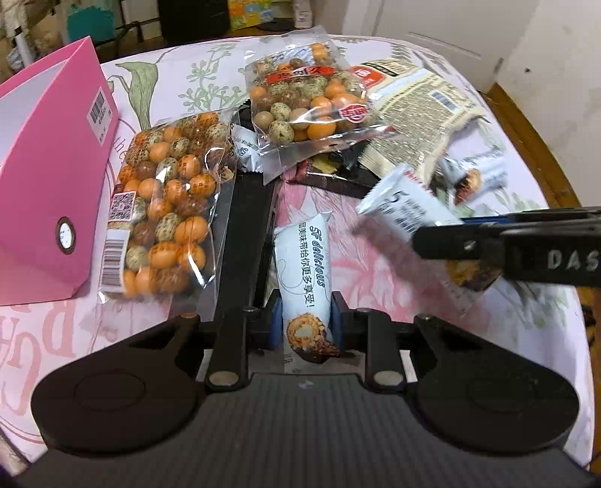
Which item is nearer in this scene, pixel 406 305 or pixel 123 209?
pixel 123 209

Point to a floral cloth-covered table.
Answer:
(506, 307)

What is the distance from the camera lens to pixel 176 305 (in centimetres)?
15.1

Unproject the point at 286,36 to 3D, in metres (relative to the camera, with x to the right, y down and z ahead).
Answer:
(-0.026, -0.295, 0.348)

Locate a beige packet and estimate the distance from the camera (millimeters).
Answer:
(420, 112), 211 millimeters

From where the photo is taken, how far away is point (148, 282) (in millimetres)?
144

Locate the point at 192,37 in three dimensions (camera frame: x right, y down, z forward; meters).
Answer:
(-0.578, -1.020, 1.118)

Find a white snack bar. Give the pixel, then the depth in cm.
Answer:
(304,270), 14.0 cm

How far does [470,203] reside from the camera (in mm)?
221

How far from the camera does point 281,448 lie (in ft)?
0.133

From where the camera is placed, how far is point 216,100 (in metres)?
0.254

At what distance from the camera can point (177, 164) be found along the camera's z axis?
17.0 centimetres

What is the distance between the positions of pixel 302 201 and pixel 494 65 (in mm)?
1655

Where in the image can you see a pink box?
(45, 180)

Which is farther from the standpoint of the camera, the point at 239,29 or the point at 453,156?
the point at 239,29

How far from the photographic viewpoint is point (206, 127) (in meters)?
0.182

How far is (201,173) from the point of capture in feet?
0.561

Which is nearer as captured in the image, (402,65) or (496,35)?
(402,65)

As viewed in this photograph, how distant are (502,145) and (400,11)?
1045 millimetres

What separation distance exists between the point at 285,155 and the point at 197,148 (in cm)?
6.1

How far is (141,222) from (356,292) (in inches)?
5.74
